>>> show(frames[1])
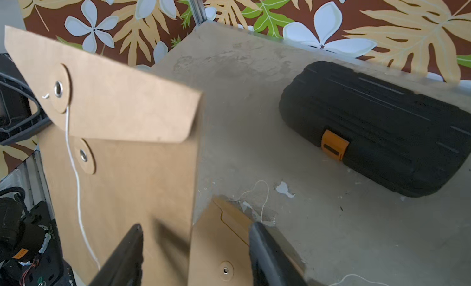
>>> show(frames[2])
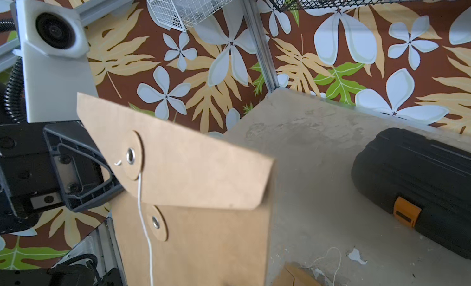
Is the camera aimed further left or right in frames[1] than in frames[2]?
right
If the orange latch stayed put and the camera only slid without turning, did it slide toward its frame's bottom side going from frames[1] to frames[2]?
no
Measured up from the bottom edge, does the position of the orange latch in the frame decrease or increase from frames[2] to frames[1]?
increase
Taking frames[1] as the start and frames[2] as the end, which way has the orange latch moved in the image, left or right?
right
